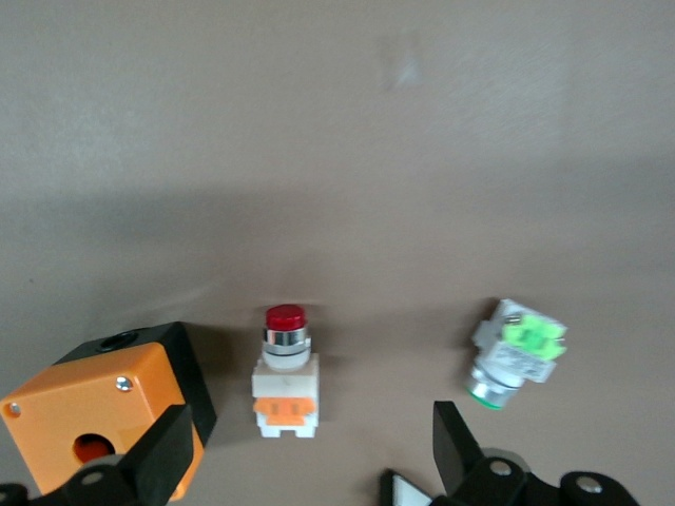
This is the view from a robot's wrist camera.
**How far must the end effector move forward until its tips are level with the red button near (285,318)? Use cm.**
6.9 centimetres

**Which direction and how far sideways to align the fingertips with the red button near (285,318)? Use cm.**
2.1 centimetres to the left

